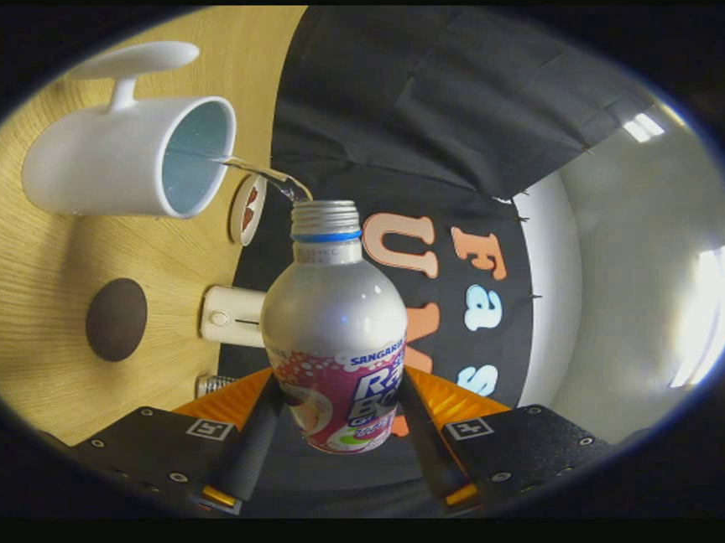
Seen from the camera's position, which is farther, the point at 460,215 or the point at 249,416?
the point at 460,215

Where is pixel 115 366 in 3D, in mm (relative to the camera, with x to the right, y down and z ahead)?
(-256, 117, 182)

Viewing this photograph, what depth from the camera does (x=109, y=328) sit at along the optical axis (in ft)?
0.570

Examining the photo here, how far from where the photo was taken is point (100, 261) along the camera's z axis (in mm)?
152

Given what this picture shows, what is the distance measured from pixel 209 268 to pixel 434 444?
1.772 feet

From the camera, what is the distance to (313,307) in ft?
0.316

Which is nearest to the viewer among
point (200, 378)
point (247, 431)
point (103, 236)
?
point (247, 431)

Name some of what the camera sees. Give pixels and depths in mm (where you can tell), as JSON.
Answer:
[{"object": "wooden table", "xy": [15, 279]}, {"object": "white cup", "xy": [129, 158]}, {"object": "thin stream", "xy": [259, 171]}, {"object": "bottle", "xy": [334, 330], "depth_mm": 94}]

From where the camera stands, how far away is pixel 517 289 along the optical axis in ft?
3.779

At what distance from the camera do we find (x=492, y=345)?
1.034 metres

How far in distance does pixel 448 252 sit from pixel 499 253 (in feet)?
0.992

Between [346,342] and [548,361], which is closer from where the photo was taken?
[346,342]

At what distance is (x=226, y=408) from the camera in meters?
0.090

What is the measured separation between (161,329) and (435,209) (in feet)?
3.433

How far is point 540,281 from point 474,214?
0.724 m

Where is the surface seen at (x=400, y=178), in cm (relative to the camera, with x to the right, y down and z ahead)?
(16.2, -43.4, 105.2)

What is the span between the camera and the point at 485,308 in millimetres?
1060

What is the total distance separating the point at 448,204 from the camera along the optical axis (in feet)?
3.653
